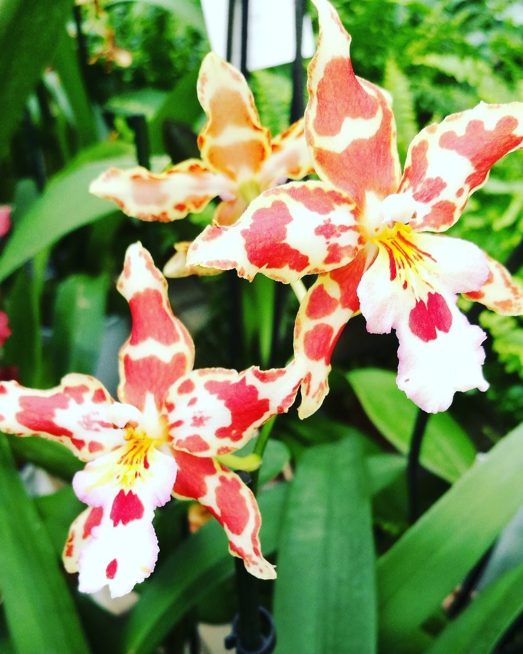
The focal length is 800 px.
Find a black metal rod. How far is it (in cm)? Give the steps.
Location: (414, 465)
Endpoints: (410, 522), (420, 410)
Span in the image = √((420 - 410)² + (522 - 410)²) = 112 px
True span ≈ 4.5 cm
Depth = focal length · true span / span in the image = 800 · 4.5 / 112 = 32.1 cm
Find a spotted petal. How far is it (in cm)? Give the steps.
Location: (427, 315)
Endpoints: (412, 233), (445, 408)
Span in the image = √((445 - 412)² + (408 - 233)²) = 178 px
True span ≈ 4.6 cm
Depth = focal length · true span / span in the image = 800 · 4.6 / 178 = 20.7 cm
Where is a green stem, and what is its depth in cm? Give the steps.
Location: (261, 450)
Endpoints: (252, 492), (273, 415)
Span in the image = √((273 - 252)² + (492 - 415)²) = 80 px
True span ≈ 2.2 cm
Depth = focal length · true span / span in the image = 800 · 2.2 / 80 = 22.0 cm
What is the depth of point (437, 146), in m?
0.209
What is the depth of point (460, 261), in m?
0.207
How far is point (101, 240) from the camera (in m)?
0.460
